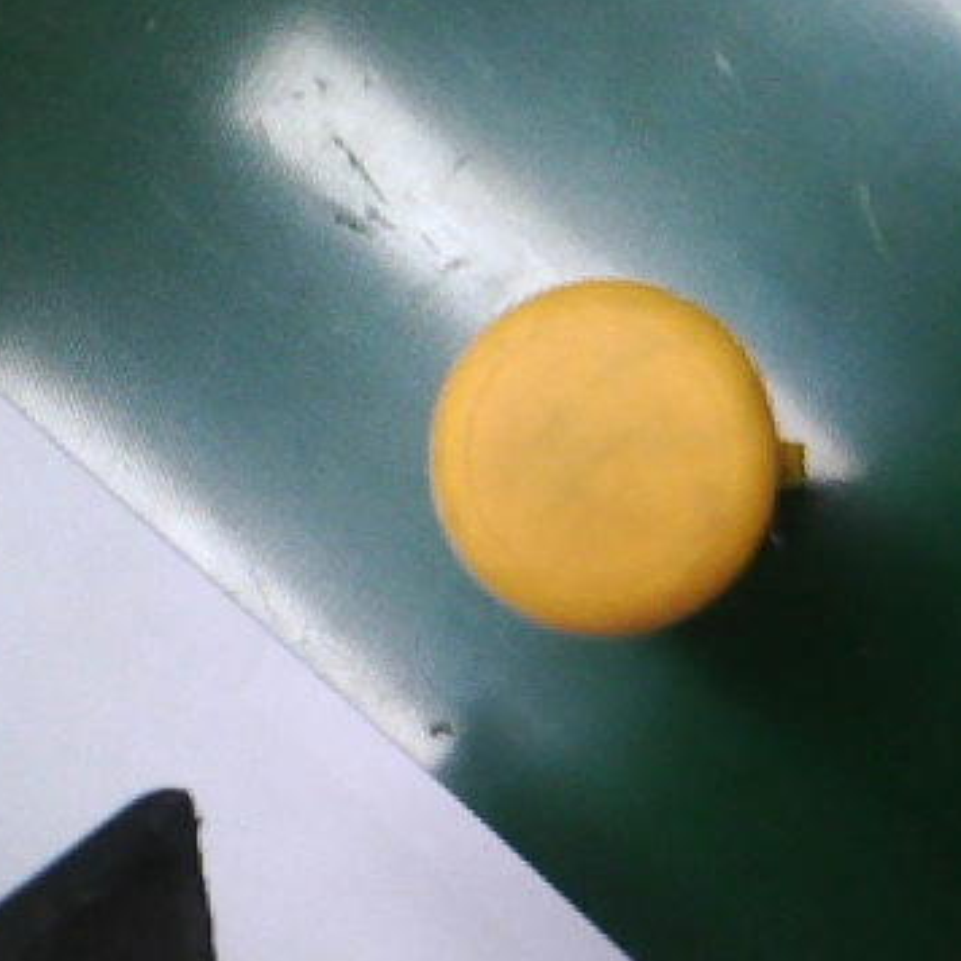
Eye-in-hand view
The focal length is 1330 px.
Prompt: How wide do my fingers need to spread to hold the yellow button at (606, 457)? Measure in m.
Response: 0.027

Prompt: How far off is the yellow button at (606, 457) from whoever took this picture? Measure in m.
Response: 0.099

